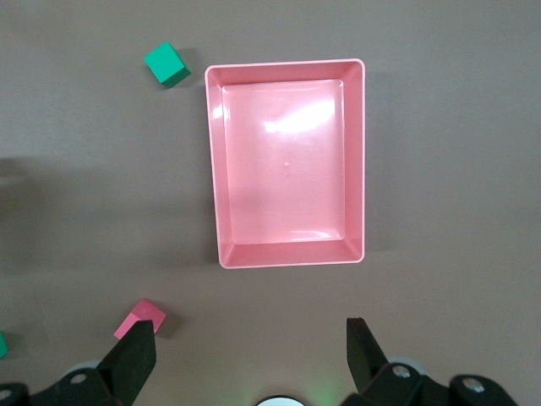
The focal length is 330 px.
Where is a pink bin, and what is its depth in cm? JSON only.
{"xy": [286, 122], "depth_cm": 59.9}
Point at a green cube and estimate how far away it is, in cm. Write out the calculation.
Location: (166, 63)
Edge pixels: (154, 74), (179, 56)
Apparent size = sqrt((179 - 154)^2 + (74 - 56)^2) = 31 px
Actual size: about 5.0 cm
Distance from the camera = focal length * actual size / apparent size = 330 * 5.0 / 31 = 53.2 cm
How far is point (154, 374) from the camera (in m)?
0.697
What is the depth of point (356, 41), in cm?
57.3
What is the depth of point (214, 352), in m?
0.687
